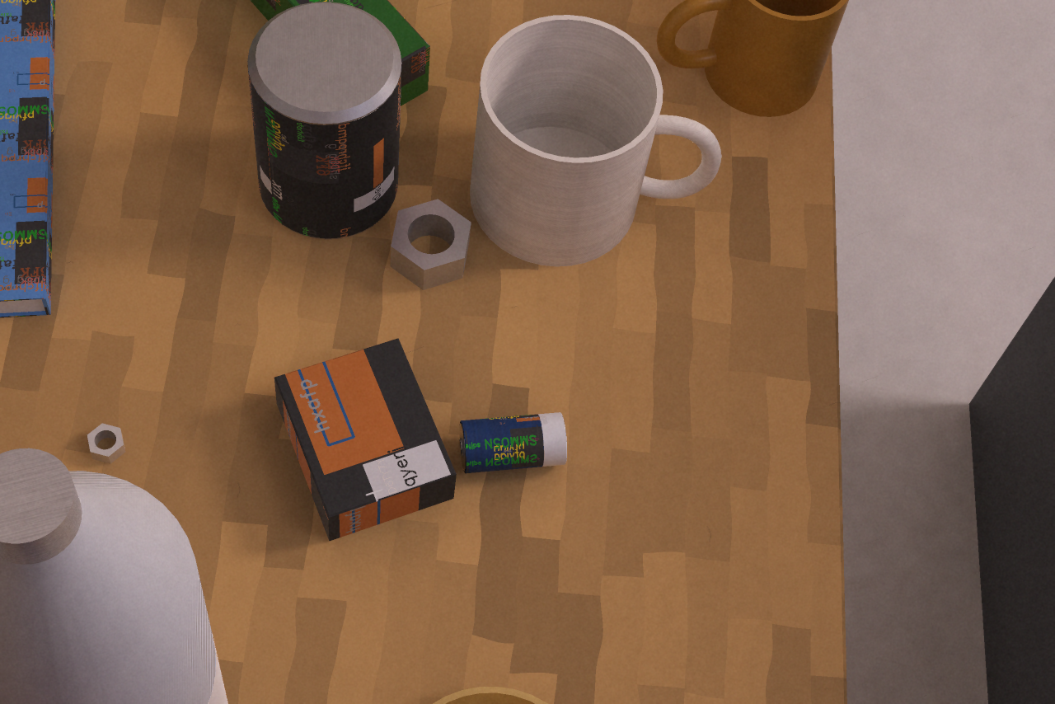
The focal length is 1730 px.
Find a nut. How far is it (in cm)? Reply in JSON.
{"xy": [435, 225], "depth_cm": 91.1}
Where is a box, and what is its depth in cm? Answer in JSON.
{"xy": [364, 438], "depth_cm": 82.7}
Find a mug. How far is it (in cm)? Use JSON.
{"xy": [758, 49], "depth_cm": 93.0}
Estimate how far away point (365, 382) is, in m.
0.84
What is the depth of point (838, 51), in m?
1.86
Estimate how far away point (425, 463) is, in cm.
82.3
